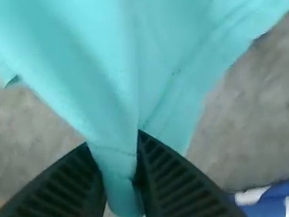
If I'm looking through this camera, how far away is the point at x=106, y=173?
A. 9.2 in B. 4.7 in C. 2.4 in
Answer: B.
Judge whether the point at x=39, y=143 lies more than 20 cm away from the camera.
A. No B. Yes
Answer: B.
